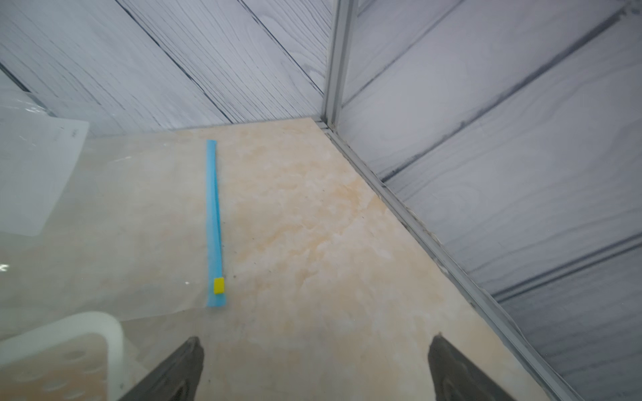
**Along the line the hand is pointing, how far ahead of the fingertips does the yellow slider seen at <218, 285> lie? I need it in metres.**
0.085m forward.

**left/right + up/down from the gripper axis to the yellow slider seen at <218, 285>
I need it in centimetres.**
It's 8.7cm to the left and 5.1cm down in the gripper's frame.

